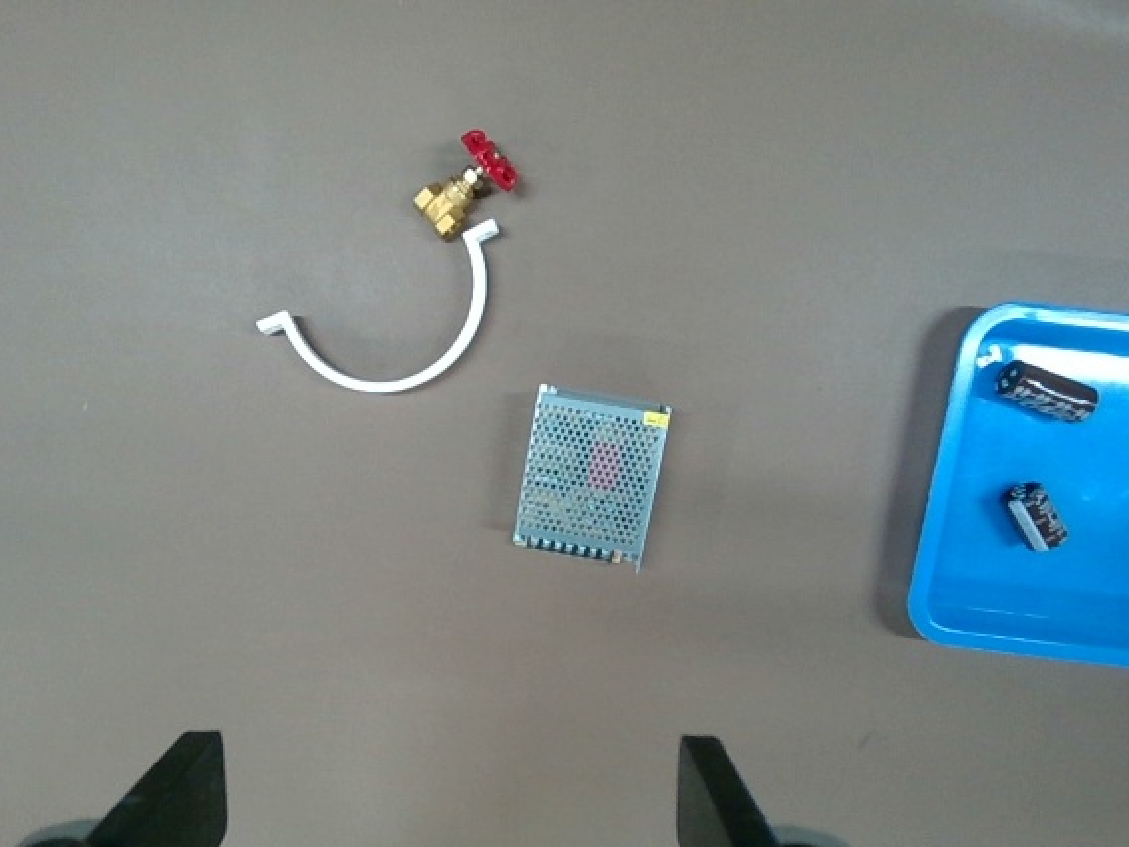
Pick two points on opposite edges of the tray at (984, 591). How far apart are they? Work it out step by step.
Actual size ≈ 26.3 cm
Edge pixels: (1016, 653), (1057, 308)
Size in the image = √((1057 − 1016)² + (653 − 308)²) = 347 px
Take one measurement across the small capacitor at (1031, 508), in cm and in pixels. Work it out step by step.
Actual size ≈ 5.6 cm
Edge pixels: (1018, 484), (1053, 548)
Size in the image = √((1053 − 1018)² + (548 − 484)²) = 73 px
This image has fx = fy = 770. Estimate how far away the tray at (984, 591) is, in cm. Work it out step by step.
Distance from the camera = focal length × actual size ÷ size in the image = 770 × 26.3 ÷ 347 = 58.4 cm
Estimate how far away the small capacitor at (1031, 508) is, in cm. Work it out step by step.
Distance from the camera = focal length × actual size ÷ size in the image = 770 × 5.6 ÷ 73 = 59.1 cm
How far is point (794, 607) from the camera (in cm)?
62.9
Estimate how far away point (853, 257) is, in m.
0.585
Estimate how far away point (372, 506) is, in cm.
63.1
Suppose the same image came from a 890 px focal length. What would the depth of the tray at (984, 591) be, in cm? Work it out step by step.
Distance from the camera = focal length × actual size ÷ size in the image = 890 × 26.3 ÷ 347 = 67.5 cm
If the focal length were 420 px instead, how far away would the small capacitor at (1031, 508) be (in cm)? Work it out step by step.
Distance from the camera = focal length × actual size ÷ size in the image = 420 × 5.6 ÷ 73 = 32.2 cm
